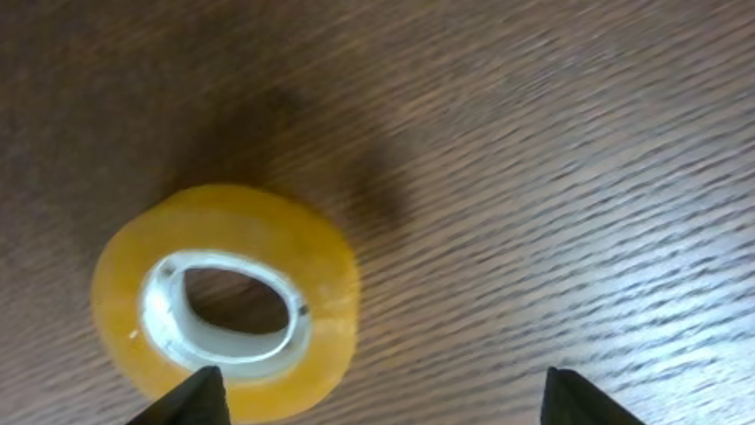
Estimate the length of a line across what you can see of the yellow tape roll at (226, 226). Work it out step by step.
Physical span: about 5.7 cm
Edges: (100, 260), (355, 340)
Span in pixels = sqrt((355 - 100)^2 + (340 - 260)^2) = 267 px
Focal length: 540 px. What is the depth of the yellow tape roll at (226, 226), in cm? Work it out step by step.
Distance = focal length * physical span / span in pixels = 540 * 5.7 / 267 = 11.5 cm
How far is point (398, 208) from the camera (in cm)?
13.0
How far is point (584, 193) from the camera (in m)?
0.129
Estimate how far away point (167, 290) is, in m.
0.118
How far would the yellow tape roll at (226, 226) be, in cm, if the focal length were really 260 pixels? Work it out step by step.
Distance = focal length * physical span / span in pixels = 260 * 5.7 / 267 = 5.6 cm
